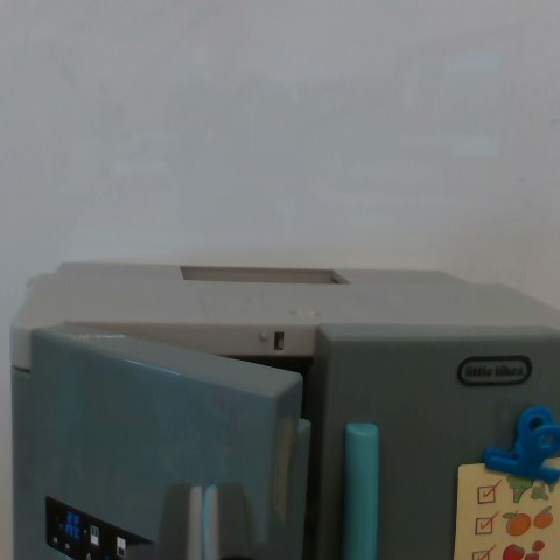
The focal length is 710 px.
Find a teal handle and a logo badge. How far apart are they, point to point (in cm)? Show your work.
Teal handle: pixel (362, 490), depth ≈ 42.5 cm
Logo badge: pixel (495, 371), depth ≈ 42.8 cm
Offset in the image plane ≈ 10.6 cm
Depth offset = 42.8 − 42.5 = 0.3 cm
Distance = √(offset in the image plane² + depth offset²) = √(10.6² + 0.3²) = 10.6 cm
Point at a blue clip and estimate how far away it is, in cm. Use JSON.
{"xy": [527, 443], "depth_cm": 42.6}
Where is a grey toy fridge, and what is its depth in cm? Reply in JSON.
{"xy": [250, 306], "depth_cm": 47.8}
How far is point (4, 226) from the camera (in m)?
0.57
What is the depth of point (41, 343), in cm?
38.7
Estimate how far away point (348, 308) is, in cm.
48.5
